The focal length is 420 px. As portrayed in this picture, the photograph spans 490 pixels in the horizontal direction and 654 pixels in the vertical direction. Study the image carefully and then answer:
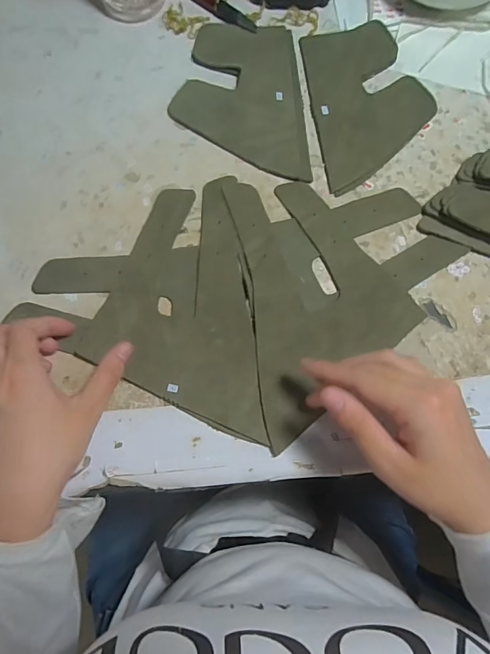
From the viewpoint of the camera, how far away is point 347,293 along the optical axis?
331 millimetres

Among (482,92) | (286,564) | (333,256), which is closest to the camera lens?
(286,564)

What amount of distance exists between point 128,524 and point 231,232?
0.334 meters

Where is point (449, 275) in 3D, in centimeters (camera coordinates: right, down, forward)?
(16.8, -4.3, 34.2)

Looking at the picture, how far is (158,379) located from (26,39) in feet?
1.091

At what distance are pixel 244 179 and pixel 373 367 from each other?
195 mm

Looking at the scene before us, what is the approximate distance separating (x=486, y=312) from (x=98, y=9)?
0.441 metres

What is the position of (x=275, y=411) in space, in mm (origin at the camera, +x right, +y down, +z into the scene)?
(23, 63, 307)

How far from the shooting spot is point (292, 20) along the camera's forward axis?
38.9cm

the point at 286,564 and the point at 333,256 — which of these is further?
the point at 333,256

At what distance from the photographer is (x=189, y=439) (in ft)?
1.011

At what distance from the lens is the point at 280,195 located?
1.147 ft

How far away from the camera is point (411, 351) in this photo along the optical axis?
1.070 feet

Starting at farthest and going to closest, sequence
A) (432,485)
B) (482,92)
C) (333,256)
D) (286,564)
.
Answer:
(482,92), (333,256), (286,564), (432,485)

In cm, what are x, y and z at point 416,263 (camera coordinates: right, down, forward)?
(14.1, -5.2, 34.1)

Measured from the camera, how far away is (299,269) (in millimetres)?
335

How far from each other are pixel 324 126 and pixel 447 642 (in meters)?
0.363

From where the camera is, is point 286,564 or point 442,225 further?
point 442,225

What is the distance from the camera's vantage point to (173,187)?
348 millimetres

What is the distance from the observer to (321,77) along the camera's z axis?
1.227 feet

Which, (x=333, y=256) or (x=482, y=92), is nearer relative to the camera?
(x=333, y=256)

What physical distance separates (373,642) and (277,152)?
338 mm

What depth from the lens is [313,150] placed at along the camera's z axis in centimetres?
36.2
